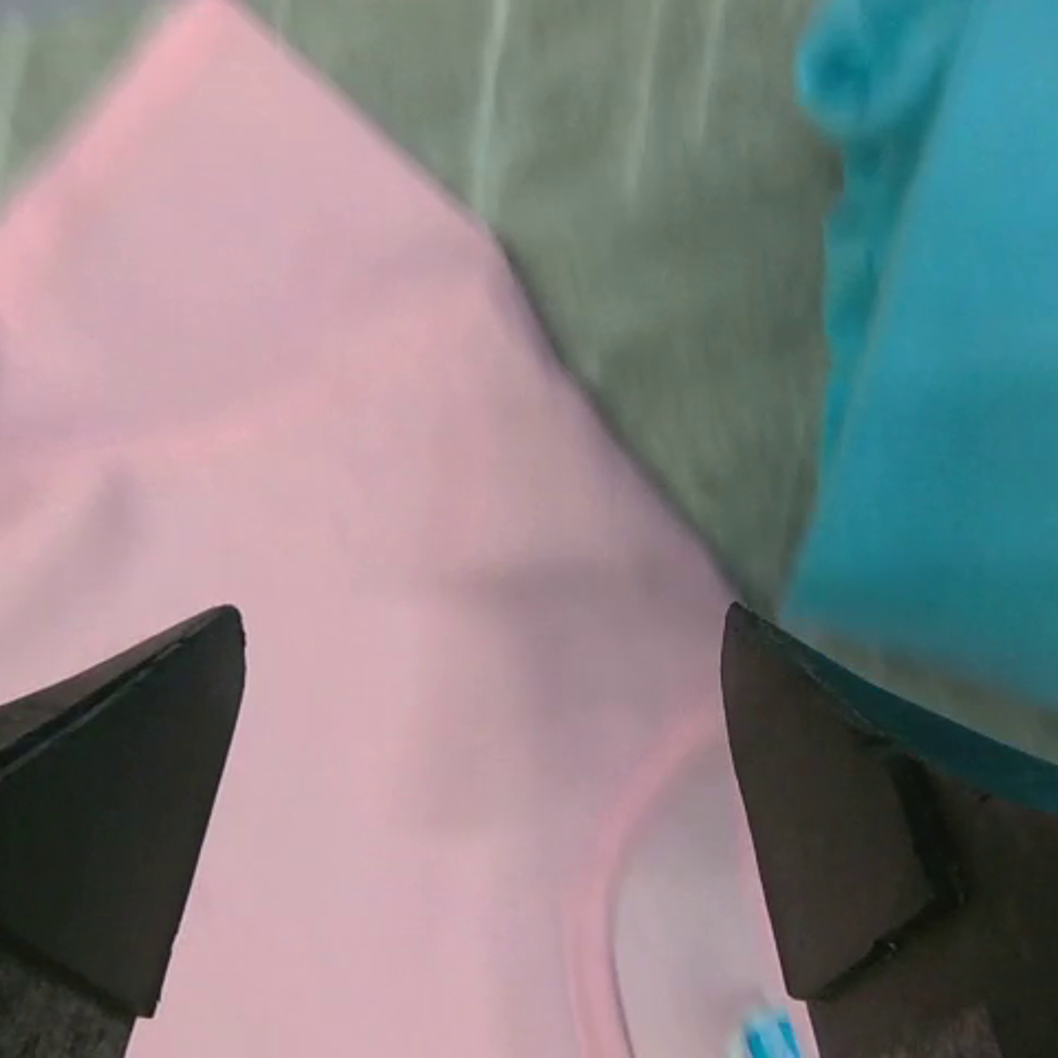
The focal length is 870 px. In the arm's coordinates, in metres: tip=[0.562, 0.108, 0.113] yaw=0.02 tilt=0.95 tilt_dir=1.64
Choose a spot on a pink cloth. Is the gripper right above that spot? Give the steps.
Pink cloth: pixel (230, 364)
Going straight down, the gripper lands at: (517, 615)
Error right in the picture ≈ -0.083 m
Error up in the picture ≈ 0.071 m
Picture right, in the arm's axes = (cos(yaw), sin(yaw)) = (cos(0.02), sin(0.02)) = (1.000, 0.020)
Picture up, in the arm's axes = (-sin(yaw), cos(yaw)) = (-0.020, 1.000)
Move = error right × picture right + error up × picture up = -0.083 × (1.000, 0.020) + 0.071 × (-0.020, 1.000) = (-0.084, 0.069) m
Target = tip + move = (0.562, 0.108) + (-0.084, 0.069) = (0.478, 0.177) m
Length of the move = √((-0.084)² + 0.069²) = 0.109 m
Lined up (within 0.02 m)? 0.109 ≥ 0.02, so no
